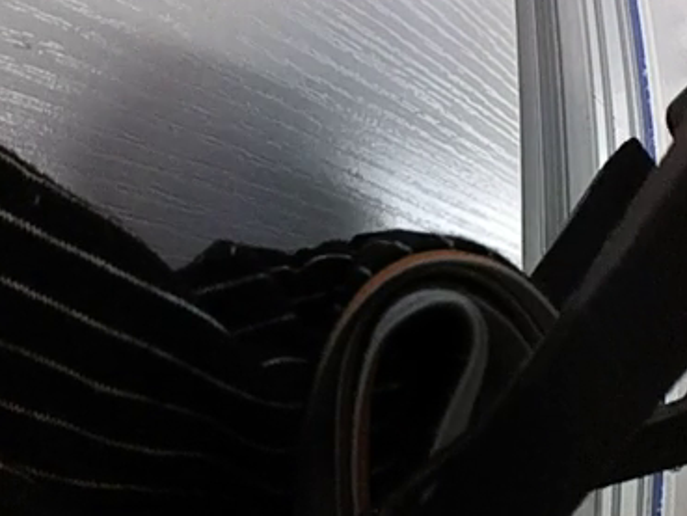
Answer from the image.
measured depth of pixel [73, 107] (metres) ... 0.072
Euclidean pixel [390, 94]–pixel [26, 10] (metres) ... 0.073
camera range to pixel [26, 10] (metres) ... 0.067
